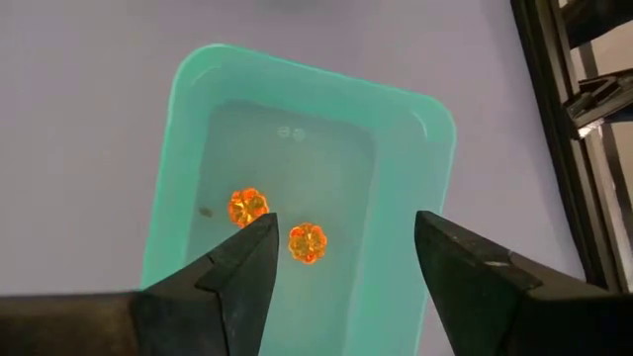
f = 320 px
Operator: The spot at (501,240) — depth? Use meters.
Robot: 0.237 meters
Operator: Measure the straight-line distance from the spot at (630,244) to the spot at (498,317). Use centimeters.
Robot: 28.0 centimeters
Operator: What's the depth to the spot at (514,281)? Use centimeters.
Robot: 6.1 centimeters
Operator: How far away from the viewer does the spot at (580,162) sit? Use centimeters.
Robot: 23.2 centimeters
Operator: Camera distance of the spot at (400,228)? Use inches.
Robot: 8.0 inches
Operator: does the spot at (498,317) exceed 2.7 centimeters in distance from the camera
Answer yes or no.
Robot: yes
